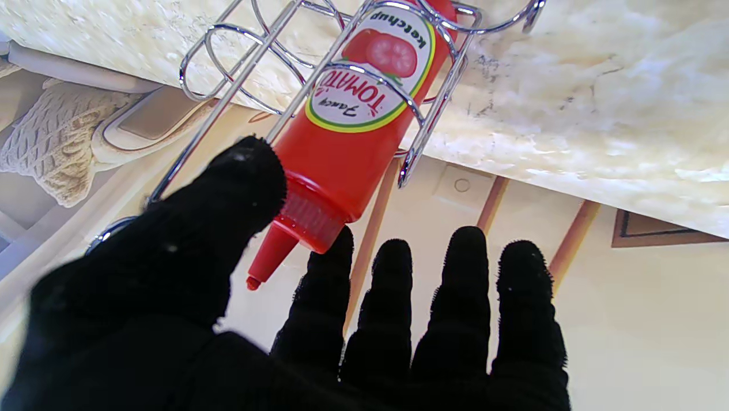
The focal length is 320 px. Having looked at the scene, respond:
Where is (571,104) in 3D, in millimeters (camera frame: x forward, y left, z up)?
(177, -116, 56)

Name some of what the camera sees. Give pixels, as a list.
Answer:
- chrome wire rack (238,73)

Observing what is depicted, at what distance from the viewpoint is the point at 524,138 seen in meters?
0.215

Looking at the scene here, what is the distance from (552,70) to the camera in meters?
0.165

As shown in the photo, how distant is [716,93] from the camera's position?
0.452 ft

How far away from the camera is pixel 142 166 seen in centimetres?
34.1

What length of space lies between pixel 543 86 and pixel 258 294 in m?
0.261

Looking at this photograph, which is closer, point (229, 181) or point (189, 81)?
point (229, 181)

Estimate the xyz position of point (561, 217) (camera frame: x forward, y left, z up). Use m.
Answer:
(0.256, -0.160, -0.010)

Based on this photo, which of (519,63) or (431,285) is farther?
(431,285)

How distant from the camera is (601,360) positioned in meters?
0.203

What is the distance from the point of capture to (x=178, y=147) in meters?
0.349

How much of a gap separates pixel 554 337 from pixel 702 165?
0.513 feet

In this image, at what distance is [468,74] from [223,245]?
18.0 cm

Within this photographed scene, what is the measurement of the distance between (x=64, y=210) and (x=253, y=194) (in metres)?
0.386

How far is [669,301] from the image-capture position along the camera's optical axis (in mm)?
206

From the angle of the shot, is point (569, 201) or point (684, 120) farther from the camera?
point (569, 201)

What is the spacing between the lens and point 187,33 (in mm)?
293
